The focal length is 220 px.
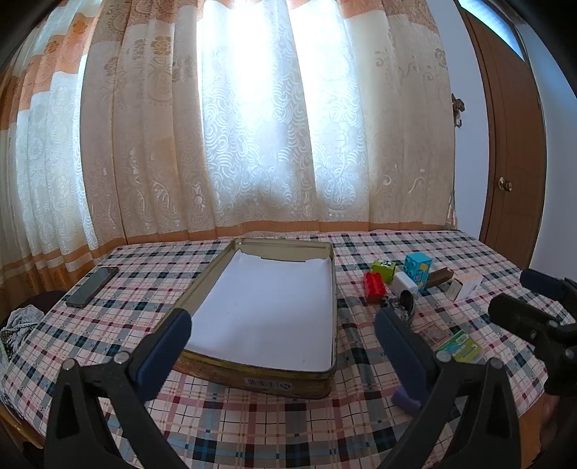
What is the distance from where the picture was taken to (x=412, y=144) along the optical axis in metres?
0.483

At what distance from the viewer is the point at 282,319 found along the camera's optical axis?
0.950 feet

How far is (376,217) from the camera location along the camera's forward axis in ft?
1.938

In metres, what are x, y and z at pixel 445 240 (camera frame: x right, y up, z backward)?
(0.489, 0.020, -0.527)

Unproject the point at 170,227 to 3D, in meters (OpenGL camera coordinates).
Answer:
(-0.322, 0.055, -0.576)

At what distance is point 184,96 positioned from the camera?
40.7 cm

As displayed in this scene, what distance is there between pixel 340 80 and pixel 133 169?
591 millimetres

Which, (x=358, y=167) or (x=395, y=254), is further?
(x=358, y=167)

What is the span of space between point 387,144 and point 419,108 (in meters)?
0.163

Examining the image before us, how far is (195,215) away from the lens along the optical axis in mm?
560

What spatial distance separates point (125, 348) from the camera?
22.6 centimetres

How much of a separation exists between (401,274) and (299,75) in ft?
1.586

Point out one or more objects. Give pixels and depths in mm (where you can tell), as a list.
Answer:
- brown door [512,152]
- long gold tin [252,377]: 177 mm
- dark phone [92,287]

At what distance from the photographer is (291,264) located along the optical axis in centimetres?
43.3

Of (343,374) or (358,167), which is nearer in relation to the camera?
(343,374)

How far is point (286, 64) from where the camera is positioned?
39.2cm

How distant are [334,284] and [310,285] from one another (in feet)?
0.256

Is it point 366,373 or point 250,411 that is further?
point 366,373
